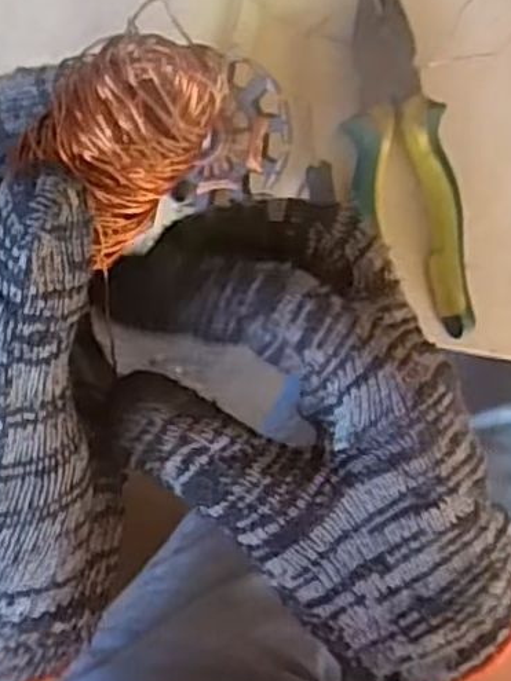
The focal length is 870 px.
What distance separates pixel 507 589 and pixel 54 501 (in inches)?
4.89

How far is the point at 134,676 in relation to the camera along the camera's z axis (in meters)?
0.47

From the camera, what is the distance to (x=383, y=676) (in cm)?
23.5

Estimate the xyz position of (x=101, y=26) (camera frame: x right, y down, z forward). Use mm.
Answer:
(-85, -167, 485)

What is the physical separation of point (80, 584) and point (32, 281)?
88mm

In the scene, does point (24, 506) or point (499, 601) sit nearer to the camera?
point (24, 506)

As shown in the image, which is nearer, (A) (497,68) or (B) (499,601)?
(B) (499,601)

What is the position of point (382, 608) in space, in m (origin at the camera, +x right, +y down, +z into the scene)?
(0.032, 0.070, 0.224)

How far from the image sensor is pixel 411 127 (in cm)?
48.3

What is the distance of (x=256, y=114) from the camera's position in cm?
45.4

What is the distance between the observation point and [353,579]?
22.3 cm

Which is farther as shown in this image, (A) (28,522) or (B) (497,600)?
(B) (497,600)

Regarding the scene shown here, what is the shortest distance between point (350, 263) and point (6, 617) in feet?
0.43

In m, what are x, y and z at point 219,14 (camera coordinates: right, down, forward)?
(-0.022, -0.177, 0.503)

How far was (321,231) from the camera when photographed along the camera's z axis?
0.807 ft

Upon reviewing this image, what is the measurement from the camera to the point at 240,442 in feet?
0.72

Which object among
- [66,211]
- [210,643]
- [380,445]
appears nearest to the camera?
[66,211]

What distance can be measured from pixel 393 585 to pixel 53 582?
8.7 cm

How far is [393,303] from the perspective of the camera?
24.4 cm

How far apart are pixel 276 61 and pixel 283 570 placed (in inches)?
13.73

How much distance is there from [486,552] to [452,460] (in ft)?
0.09

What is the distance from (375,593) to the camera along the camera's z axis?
0.732 feet

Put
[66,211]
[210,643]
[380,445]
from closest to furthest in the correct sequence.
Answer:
[66,211] → [380,445] → [210,643]
